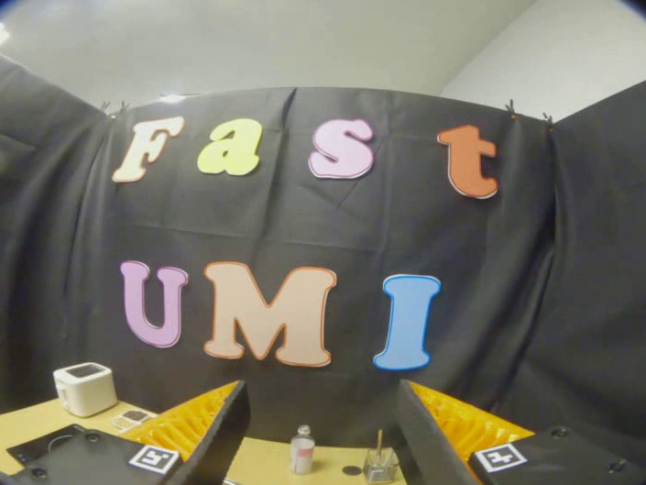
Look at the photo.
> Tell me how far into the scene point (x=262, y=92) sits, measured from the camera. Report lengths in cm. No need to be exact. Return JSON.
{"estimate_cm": 93}
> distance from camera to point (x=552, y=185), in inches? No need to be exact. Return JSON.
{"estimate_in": 29}
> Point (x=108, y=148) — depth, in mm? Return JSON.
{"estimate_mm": 938}
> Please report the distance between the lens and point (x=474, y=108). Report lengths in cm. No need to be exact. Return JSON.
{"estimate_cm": 82}
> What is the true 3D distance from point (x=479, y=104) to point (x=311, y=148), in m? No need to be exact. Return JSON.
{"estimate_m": 0.63}
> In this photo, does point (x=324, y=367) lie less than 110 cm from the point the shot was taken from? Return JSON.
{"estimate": true}
